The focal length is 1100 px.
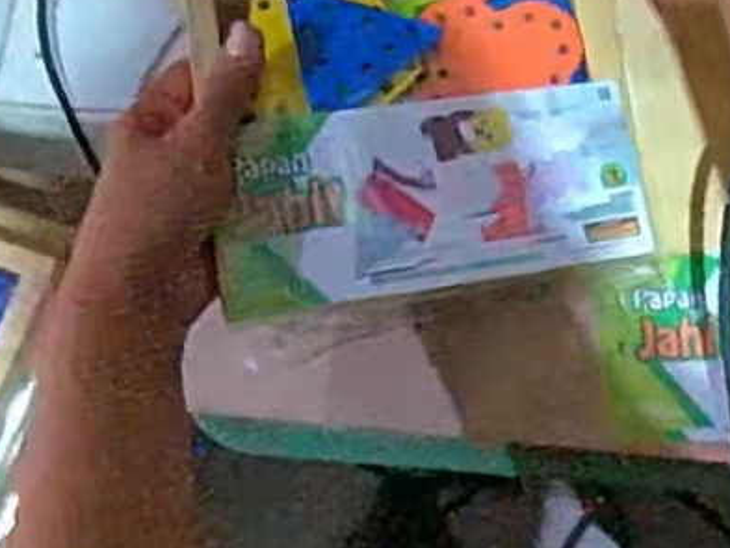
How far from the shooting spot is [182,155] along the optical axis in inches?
17.66

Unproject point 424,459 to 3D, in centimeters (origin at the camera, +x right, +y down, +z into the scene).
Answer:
(3.1, 8.7, 53.9)

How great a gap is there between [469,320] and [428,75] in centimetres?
12.6

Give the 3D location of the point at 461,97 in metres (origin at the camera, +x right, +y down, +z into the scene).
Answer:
(0.043, -0.077, 0.475)

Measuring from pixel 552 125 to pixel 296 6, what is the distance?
0.408 feet

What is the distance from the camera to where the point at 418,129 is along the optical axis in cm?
47.1

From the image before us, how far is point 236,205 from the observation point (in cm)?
46.3

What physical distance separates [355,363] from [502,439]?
3.10 inches

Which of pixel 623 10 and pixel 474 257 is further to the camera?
pixel 623 10

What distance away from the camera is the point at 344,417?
1.771 ft

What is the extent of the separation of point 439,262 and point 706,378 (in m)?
0.149

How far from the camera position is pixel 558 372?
20.78 inches

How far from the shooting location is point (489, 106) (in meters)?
0.473

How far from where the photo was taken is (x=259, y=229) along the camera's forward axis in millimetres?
464

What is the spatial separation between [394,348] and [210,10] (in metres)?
0.181

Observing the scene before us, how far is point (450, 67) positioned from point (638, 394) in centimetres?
17.9

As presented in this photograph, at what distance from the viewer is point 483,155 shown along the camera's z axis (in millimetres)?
468

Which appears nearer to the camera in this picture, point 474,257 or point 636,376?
point 474,257

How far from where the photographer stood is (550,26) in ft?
1.601

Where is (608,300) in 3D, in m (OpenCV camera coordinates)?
(0.119, 0.013, 0.525)
